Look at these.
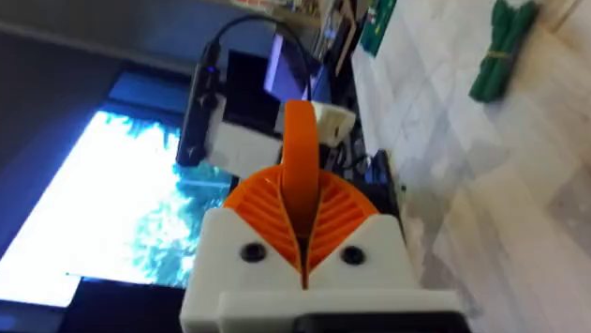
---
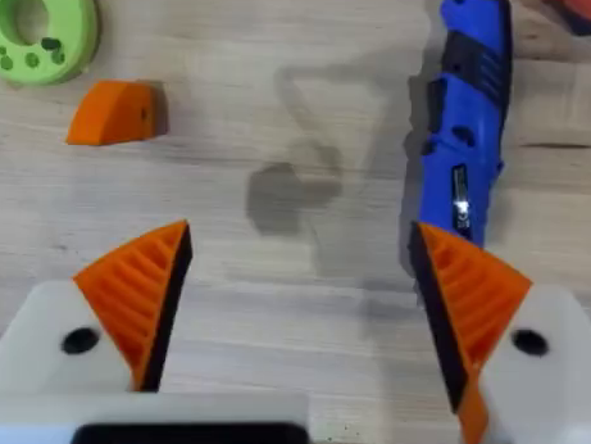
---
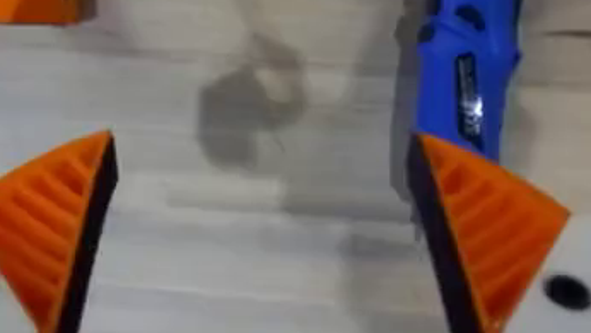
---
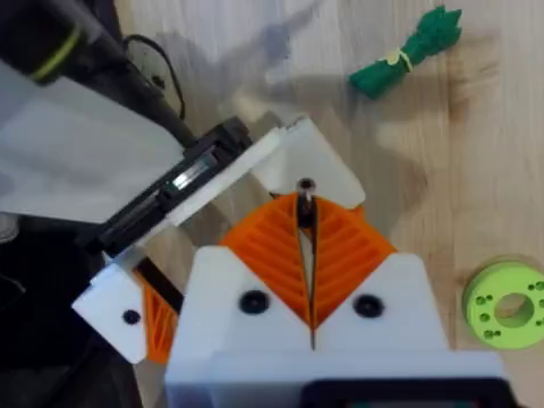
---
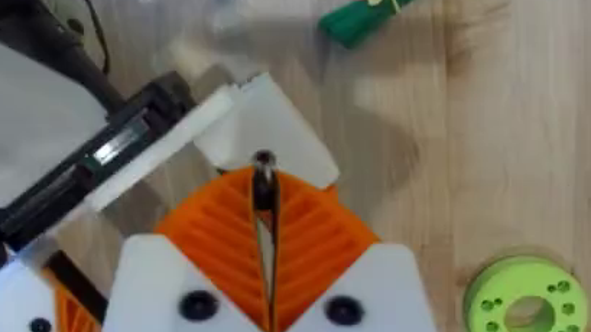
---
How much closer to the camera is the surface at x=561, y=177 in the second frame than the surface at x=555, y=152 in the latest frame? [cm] 5.8
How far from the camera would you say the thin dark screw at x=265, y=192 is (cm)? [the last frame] 18.3
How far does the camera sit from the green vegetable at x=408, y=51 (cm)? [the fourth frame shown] 33.7
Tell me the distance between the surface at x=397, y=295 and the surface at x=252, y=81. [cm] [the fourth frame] 29.9
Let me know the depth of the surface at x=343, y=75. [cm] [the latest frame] 38.7
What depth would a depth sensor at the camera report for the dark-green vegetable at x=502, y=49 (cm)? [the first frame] 32.4
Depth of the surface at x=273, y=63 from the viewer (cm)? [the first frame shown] 119.4
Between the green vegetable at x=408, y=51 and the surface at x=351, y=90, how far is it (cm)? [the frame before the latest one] 5.9
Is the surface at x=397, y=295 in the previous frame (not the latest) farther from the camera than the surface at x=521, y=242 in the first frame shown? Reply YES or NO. NO
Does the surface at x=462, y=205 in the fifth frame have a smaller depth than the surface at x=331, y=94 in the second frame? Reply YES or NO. NO
